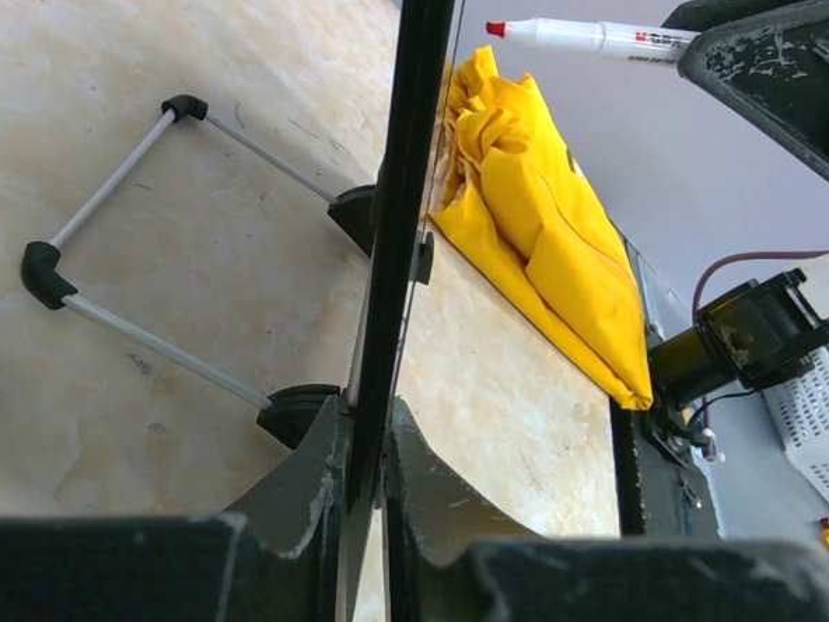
Input: If you push the marker seen at (614, 39) sideways from its left side, as seen from the camera, does it move toward the gripper or away from the gripper?
A: away from the gripper
B: toward the gripper
Output: A
Input: To open up the sideways distance to the marker seen at (614, 39), should the arm shift left or right as seen by the wrist camera?
A: right
B: left
Output: B
